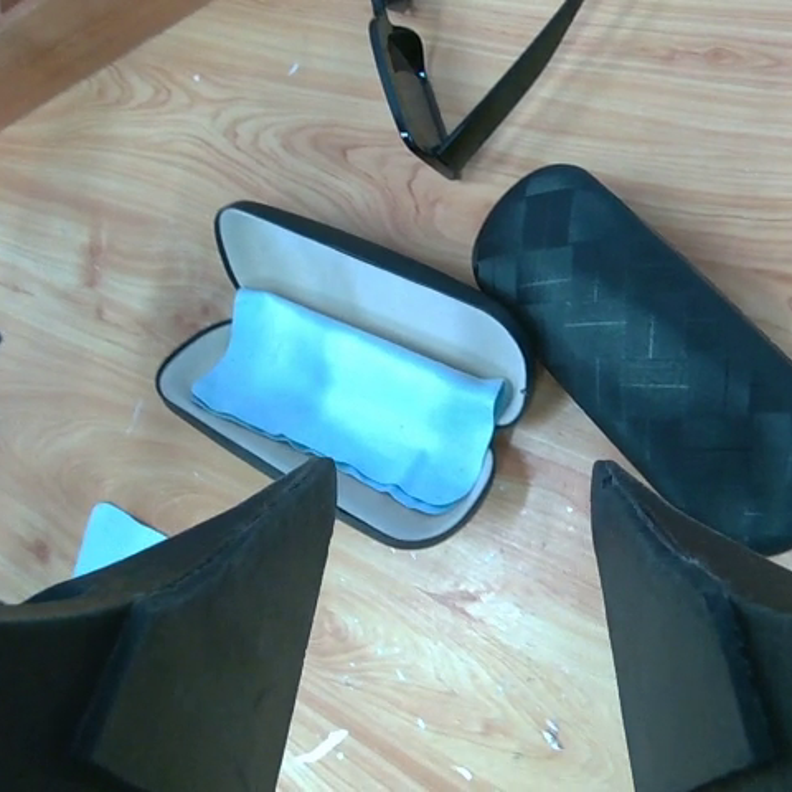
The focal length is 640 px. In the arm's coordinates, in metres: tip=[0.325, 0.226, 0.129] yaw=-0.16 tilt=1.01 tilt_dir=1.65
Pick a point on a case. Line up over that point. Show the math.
Case: pixel (340, 276)
Going straight down, the gripper lands at: (574, 467)
Gap right in the picture ~ -0.093 m
Gap up in the picture ~ 0.080 m
Picture right, in the arm's axes = (cos(yaw), sin(yaw)) = (cos(-0.16), sin(-0.16)) = (0.987, -0.159)
Picture up, in the arm's axes = (-sin(yaw), cos(yaw)) = (0.159, 0.987)
Move = gap right * picture right + gap up * picture up = -0.093 * (0.987, -0.159) + 0.080 * (0.159, 0.987) = (-0.079, 0.094) m
Goal = tip + move = (0.325, 0.226) + (-0.079, 0.094) = (0.246, 0.320) m
Length of the move = sqrt((-0.079)**2 + 0.094**2) = 0.123 m
Lined up to begin with (within 0.02 m)? 0.123 >= 0.02, so no
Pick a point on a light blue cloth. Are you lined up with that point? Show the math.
Light blue cloth: pixel (403, 421)
Going straight down, the gripper lands at: (574, 467)
Gap right in the picture ~ -0.069 m
Gap up in the picture ~ 0.019 m
Picture right, in the arm's axes = (cos(yaw), sin(yaw)) = (cos(-0.16), sin(-0.16)) = (0.987, -0.159)
Picture up, in the arm's axes = (-sin(yaw), cos(yaw)) = (0.159, 0.987)
Move = gap right * picture right + gap up * picture up = -0.069 * (0.987, -0.159) + 0.019 * (0.159, 0.987) = (-0.065, 0.030) m
Goal = tip + move = (0.325, 0.226) + (-0.065, 0.030) = (0.260, 0.256) m
Length of the move = sqrt((-0.065)**2 + 0.030**2) = 0.072 m
Lined up (within 0.02 m)? 0.072 >= 0.02, so no
